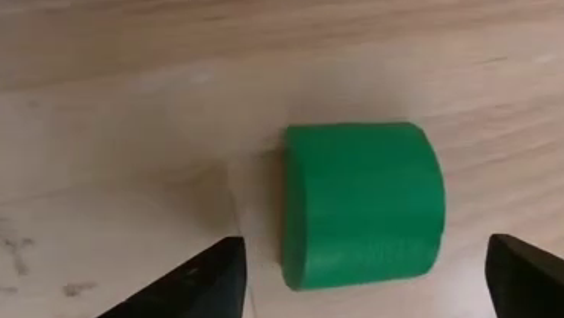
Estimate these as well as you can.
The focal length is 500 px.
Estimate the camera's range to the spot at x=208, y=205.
Somewhere near 114 millimeters.

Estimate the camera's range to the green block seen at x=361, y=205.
Somewhere near 98 millimeters.

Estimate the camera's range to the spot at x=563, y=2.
Somewhere near 111 millimeters.

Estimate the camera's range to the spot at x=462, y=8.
Somewhere near 106 millimeters.

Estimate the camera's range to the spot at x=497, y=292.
Somewhere near 96 millimeters.

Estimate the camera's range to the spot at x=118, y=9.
Somewhere near 92 millimeters.

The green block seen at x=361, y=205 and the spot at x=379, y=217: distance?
It comes to 5 millimeters.

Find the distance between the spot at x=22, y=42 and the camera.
91 millimeters or so.

